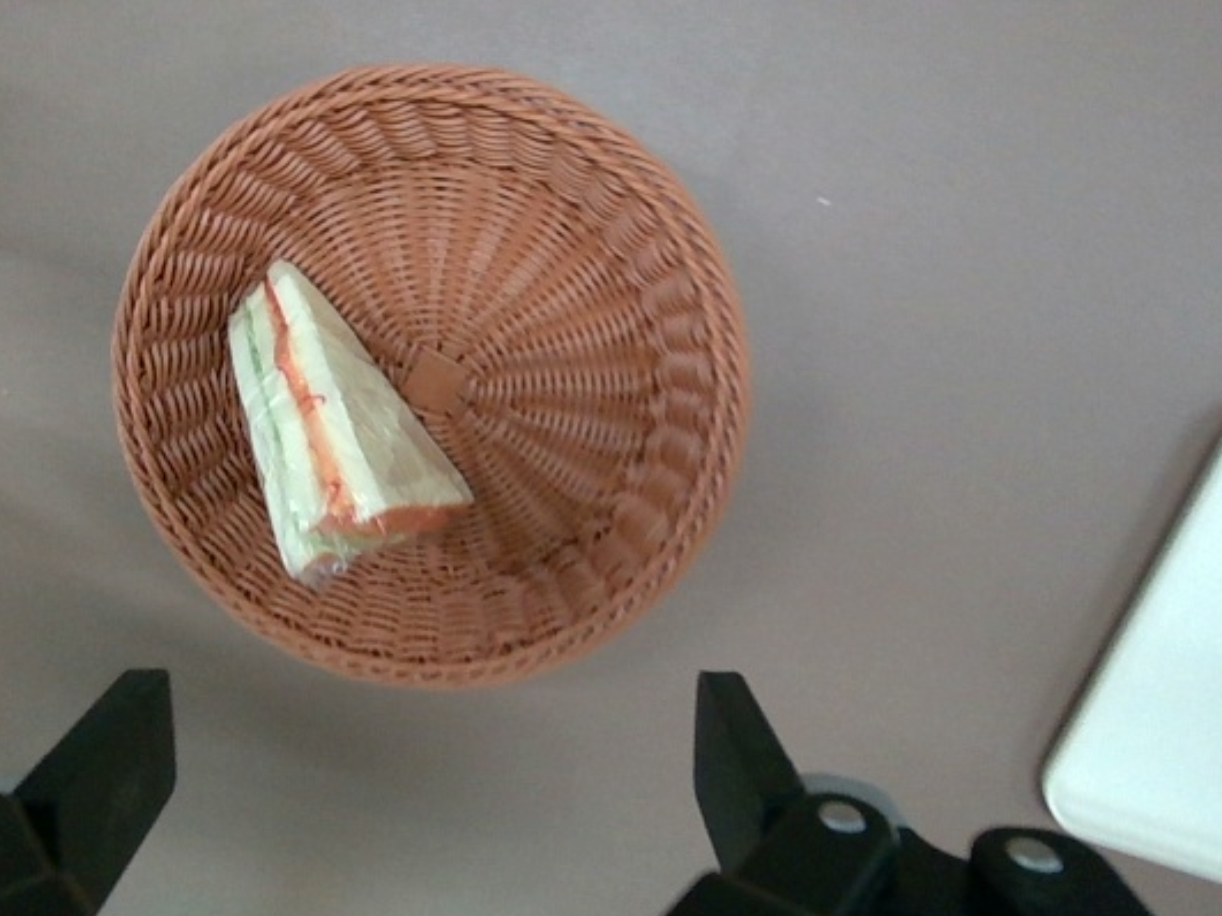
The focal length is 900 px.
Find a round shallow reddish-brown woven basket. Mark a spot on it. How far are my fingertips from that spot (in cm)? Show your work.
Where the fingertips would meet: at (441, 684), depth ≈ 16.3 cm
Round shallow reddish-brown woven basket: at (535, 281), depth ≈ 43.3 cm
Forward = object depth - fingertip depth = 43.3 - 16.3 = 27.0 cm
Right of the fingertips ≈ 2.5 cm
Down from the fingertips ≈ -10.9 cm
Total distance = √(forward² + right² + down²) = √(27.0² + 2.5² + (-10.9)²) = 29.2 cm
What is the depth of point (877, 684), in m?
0.496
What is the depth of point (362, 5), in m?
0.422
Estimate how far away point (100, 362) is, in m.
0.464
